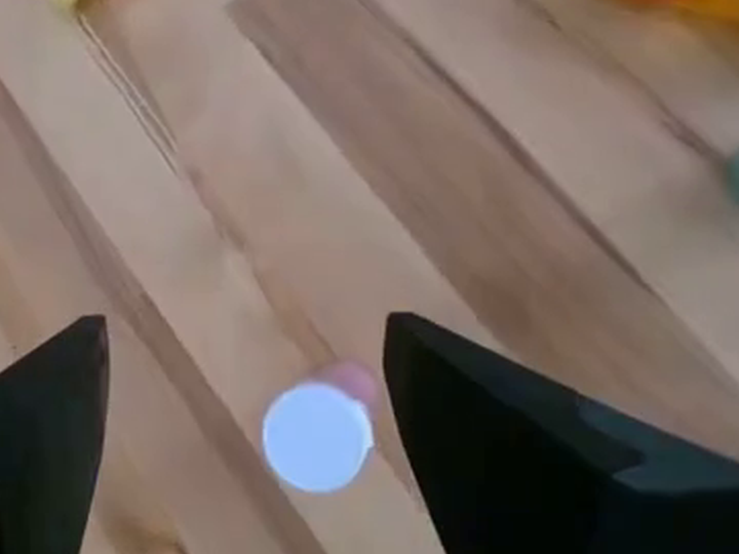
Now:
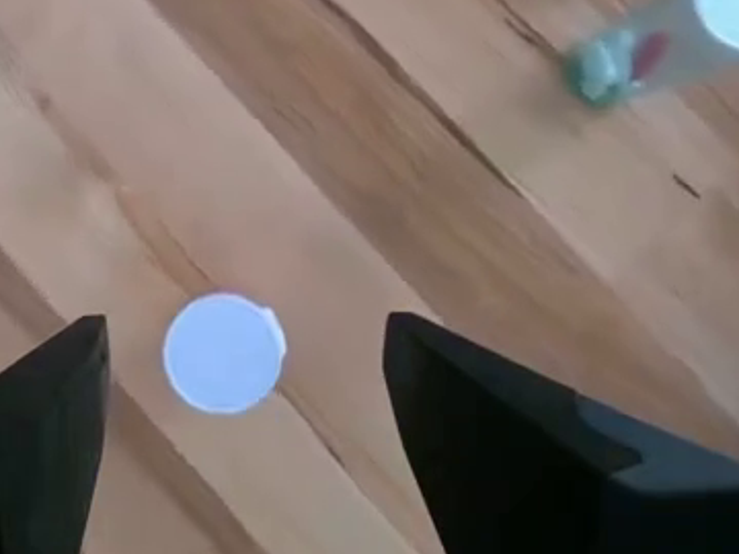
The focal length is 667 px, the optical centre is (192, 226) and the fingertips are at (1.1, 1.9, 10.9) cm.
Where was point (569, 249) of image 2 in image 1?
[715, 361]
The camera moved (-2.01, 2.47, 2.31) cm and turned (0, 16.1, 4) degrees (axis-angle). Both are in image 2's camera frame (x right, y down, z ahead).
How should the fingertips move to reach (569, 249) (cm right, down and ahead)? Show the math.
Same point in image 1: (715, 361)
Lens distortion: small
Corrected for the turn = (715, 361) rotated by (0, -16.1, -4) degrees = (468, 315)
Shift in x = 468 - 569 = -101 px
Pixels from centre = 468 - 192 = 276 px
Depth = (focal length * move right - pixels from centre * move ahead) / shift = (667 * (-2.01) - 276 * 2.31) / (-101) = (-1340.67 - 637.56) / (-101) = -1978.23 / (-101) = 19.6 cm
Right of the camera = (x - centre x) * depth / focal length = (569 - 192) * 19.6 / 667 = 11.1 cm
Down from the camera = (y - centre y) * depth / focal length = (249 - 226) * 19.6 / 667 = 0.7 cm
From the fingertips = (right, down, depth) - fingertips = (11.1, 0.7, 19.6) - (1.1, 1.9, 10.9) = (10.0, -1.2, 8.7) cm
Would closing now pinch that exact spot? no
